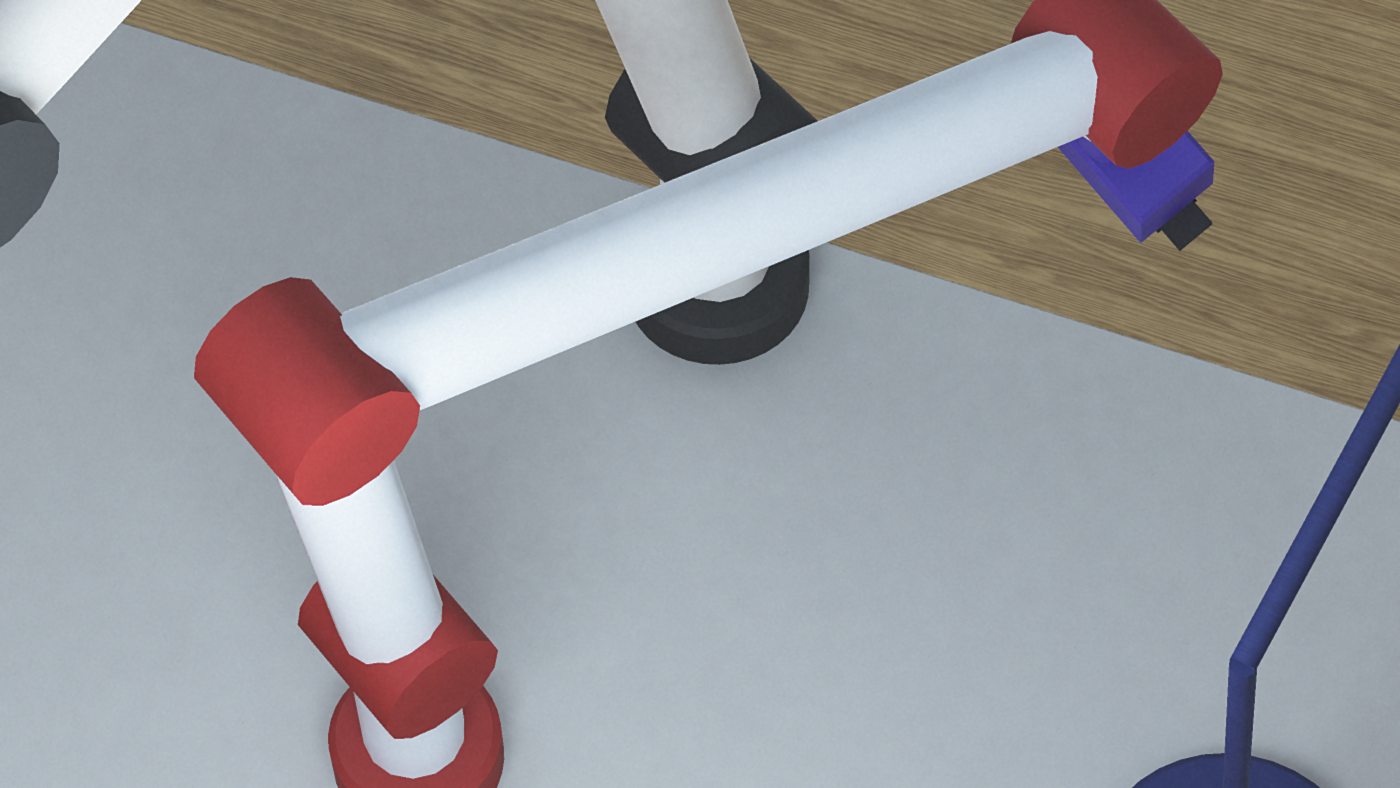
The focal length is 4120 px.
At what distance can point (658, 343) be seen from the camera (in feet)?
7.27

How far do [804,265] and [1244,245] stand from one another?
957 mm

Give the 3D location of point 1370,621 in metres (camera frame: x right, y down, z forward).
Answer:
(0.347, 0.118, 2.133)

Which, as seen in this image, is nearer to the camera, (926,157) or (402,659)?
(926,157)

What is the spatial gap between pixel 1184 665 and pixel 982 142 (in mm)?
403

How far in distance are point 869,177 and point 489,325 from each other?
18.8 cm

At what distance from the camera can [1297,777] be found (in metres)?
2.07

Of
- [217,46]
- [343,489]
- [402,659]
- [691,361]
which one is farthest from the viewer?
[217,46]

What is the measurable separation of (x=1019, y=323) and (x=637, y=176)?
3.097ft

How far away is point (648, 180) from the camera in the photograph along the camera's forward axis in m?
3.13

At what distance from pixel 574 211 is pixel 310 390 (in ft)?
1.88

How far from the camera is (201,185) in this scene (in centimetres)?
227.9

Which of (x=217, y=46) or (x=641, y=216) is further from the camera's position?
(x=217, y=46)

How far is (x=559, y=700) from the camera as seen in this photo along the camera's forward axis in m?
2.12

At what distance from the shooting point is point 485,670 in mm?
1982

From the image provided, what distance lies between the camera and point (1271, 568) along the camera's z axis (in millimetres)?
2149

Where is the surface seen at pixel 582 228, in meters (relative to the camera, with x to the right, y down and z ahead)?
(-0.051, -0.072, 1.779)

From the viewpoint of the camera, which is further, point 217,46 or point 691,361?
point 217,46

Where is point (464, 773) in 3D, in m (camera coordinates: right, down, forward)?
(-0.118, 0.190, 2.059)

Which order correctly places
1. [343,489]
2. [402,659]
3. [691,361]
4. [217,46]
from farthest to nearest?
1. [217,46]
2. [691,361]
3. [402,659]
4. [343,489]

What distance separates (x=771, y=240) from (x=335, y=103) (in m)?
0.57

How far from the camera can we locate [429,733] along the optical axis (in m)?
2.02

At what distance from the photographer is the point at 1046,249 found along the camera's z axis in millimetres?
3097
